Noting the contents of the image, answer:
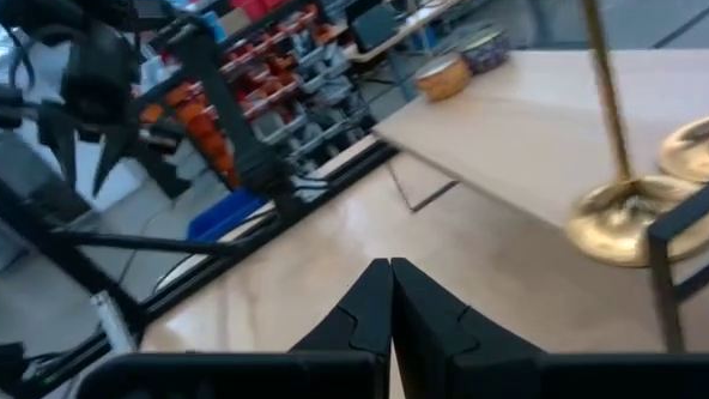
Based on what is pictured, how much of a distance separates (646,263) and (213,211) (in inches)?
104.29

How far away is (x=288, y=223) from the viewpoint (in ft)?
2.500

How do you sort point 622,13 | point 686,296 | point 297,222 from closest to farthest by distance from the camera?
1. point 686,296
2. point 297,222
3. point 622,13

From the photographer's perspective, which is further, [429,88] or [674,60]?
[429,88]

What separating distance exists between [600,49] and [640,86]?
180 mm

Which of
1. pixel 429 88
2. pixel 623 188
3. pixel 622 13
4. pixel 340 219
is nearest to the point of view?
pixel 623 188

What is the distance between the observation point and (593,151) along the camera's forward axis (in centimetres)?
26.7

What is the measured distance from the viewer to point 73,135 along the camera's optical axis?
1.253ft

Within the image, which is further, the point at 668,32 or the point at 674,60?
the point at 668,32

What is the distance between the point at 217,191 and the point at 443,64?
261.3 cm

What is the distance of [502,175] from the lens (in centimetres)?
29.8

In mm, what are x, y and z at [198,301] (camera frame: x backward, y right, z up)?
(-710, -291, -189)

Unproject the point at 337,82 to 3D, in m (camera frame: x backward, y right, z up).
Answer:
(-2.295, -0.103, 0.691)

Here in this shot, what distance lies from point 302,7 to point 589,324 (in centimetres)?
226.0

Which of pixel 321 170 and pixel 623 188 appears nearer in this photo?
pixel 623 188

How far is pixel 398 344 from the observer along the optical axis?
0.290ft

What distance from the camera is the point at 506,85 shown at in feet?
1.388

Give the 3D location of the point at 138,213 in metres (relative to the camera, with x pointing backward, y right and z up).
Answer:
(-4.686, -2.652, -0.177)

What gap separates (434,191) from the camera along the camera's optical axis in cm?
61.0

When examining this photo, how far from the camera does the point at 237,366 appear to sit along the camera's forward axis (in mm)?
34

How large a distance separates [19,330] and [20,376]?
4.324 m

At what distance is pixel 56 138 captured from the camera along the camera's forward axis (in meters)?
0.381

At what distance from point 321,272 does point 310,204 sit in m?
0.207
